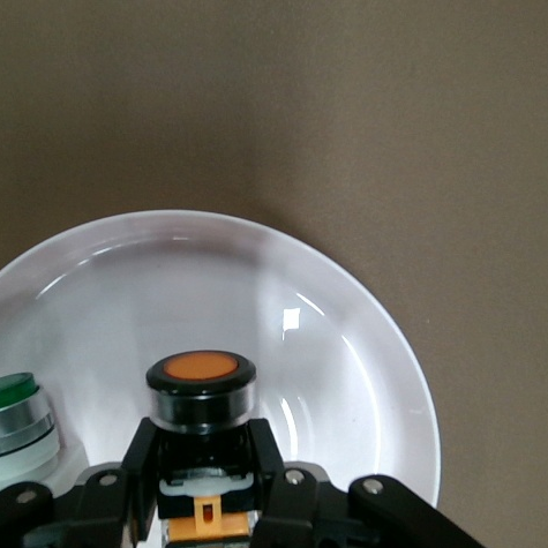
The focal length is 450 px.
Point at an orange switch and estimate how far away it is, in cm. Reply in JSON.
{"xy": [201, 398], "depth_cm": 12.5}
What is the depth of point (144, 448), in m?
0.136
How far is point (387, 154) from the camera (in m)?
0.161
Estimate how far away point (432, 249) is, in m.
0.165
